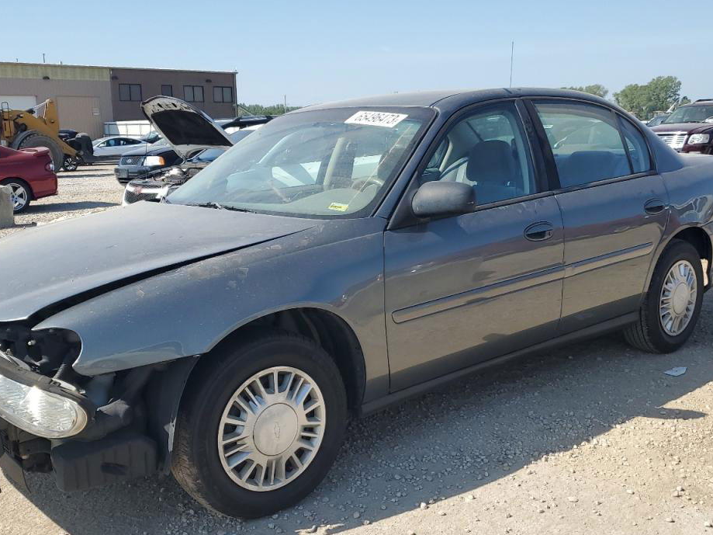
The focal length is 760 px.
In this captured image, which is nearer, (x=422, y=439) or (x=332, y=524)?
(x=332, y=524)

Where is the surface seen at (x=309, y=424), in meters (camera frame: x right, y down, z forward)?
(-0.20, 0.66, 3.17)

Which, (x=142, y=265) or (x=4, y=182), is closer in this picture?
(x=142, y=265)

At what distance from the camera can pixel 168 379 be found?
2838mm

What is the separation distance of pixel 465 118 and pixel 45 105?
23.8 m

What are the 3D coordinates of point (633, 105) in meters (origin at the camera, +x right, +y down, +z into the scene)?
(22.38, -13.09, 62.39)

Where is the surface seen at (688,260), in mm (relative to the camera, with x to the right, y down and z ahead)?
(2173, -44, 5026)

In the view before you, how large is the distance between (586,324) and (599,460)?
1.05 m

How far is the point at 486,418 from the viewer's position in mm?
4062

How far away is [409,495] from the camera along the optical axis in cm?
332

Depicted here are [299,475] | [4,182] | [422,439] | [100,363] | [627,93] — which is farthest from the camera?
[627,93]

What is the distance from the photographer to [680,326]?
509 centimetres

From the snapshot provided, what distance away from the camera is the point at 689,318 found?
5136 millimetres

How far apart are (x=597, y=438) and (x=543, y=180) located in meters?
1.39

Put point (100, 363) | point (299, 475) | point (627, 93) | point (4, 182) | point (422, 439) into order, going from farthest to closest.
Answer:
point (627, 93) > point (4, 182) > point (422, 439) > point (299, 475) > point (100, 363)

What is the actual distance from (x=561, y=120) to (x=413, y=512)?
2.45 m

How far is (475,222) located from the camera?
3753 millimetres

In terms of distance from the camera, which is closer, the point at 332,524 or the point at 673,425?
the point at 332,524

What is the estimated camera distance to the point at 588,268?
14.1ft

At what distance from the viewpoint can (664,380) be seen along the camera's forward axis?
4.63m

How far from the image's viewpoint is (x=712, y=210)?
204 inches

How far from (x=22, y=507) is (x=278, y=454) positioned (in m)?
1.18

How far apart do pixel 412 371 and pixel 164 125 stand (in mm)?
7143
